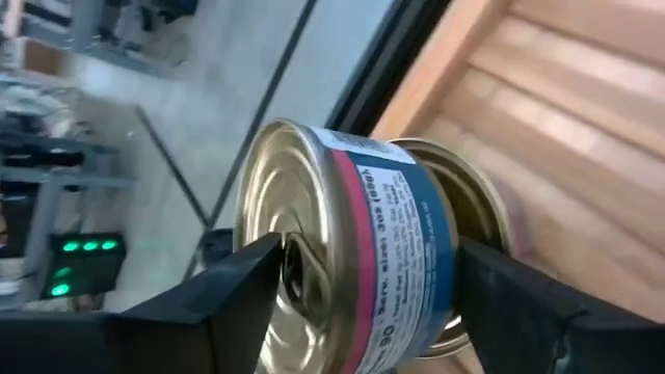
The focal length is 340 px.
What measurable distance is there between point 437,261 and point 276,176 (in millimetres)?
55

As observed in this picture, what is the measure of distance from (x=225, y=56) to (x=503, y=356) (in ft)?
6.656

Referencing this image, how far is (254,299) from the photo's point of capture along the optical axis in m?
0.076

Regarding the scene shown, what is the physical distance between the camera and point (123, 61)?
236.6cm

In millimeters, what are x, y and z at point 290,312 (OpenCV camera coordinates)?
(-13, 36, 99)

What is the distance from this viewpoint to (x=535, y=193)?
141 millimetres

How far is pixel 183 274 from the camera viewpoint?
2.010 meters

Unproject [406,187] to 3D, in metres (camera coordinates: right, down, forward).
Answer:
(0.020, -0.001, 0.094)

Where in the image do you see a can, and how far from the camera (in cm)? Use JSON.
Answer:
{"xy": [353, 260], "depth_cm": 8.1}

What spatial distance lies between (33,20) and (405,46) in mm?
2829

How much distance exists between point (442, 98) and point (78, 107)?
4.636m

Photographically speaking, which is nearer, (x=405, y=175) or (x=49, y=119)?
(x=405, y=175)

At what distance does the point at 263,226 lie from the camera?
0.118m

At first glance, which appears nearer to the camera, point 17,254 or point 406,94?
point 406,94

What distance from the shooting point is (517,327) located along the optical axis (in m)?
0.073

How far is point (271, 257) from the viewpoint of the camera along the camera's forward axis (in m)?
0.089

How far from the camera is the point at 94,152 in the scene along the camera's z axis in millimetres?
2835

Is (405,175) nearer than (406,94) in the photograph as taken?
Yes
